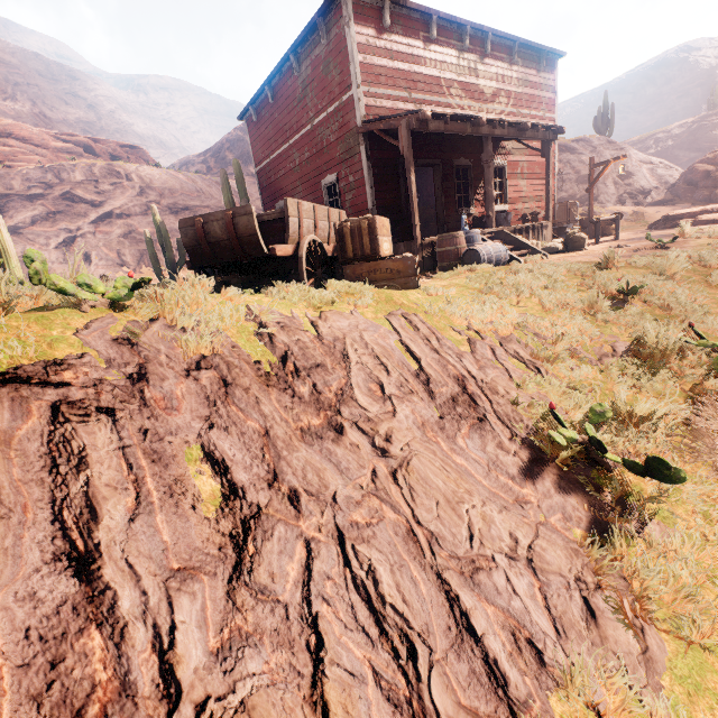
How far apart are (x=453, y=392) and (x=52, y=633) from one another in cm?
280

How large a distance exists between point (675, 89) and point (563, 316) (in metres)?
97.3

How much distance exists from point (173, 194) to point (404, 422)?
3976cm

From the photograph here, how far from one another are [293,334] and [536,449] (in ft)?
7.18

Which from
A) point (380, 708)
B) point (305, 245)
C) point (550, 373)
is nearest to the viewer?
point (380, 708)

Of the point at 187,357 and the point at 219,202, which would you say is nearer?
the point at 187,357

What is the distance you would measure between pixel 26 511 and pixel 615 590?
292 cm

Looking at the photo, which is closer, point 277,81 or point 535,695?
point 535,695

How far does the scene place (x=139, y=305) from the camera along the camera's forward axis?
90.2 inches

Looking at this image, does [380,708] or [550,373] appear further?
[550,373]

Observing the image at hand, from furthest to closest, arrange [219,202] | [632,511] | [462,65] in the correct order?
[219,202]
[462,65]
[632,511]

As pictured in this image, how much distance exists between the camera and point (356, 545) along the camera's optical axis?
1807 mm

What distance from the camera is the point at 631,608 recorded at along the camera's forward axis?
6.77 feet

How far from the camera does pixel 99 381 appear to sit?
1680mm

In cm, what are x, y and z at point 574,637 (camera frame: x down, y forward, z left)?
(138, 178, -107)

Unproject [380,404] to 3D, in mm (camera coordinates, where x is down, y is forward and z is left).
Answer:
(339, 2678, -163)

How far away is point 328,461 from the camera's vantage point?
216 cm

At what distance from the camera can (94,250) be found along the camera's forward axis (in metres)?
29.4

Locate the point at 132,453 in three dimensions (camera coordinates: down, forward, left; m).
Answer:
(0.41, 1.57, 0.99)

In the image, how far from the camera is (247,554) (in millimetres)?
1562

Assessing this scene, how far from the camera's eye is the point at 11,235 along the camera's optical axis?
28.7m

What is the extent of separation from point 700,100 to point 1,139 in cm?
10224

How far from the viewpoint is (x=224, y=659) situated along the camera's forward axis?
1.29 meters
